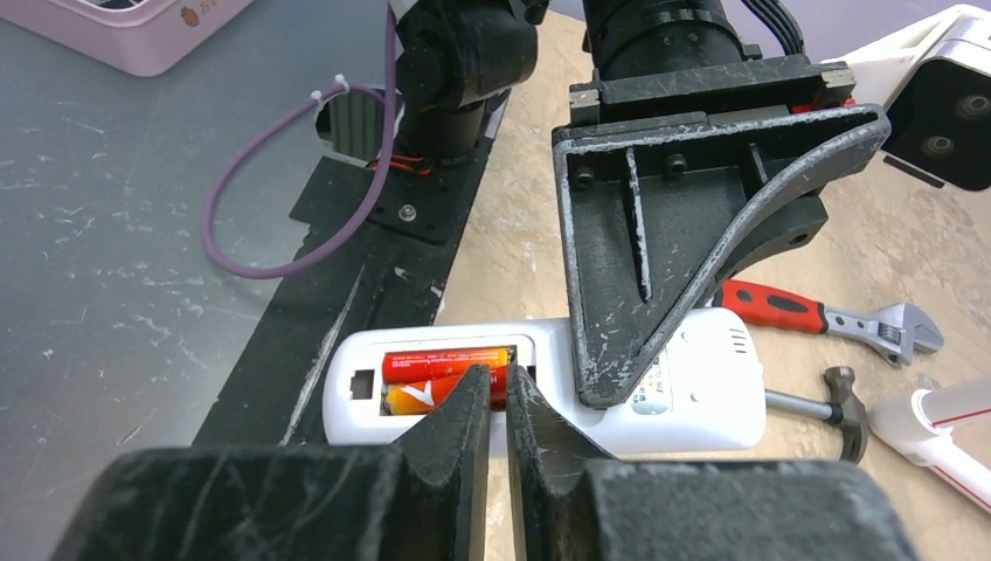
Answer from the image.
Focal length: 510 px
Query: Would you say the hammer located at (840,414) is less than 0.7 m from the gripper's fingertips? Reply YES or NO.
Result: YES
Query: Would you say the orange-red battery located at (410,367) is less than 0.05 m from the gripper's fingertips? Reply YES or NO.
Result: YES
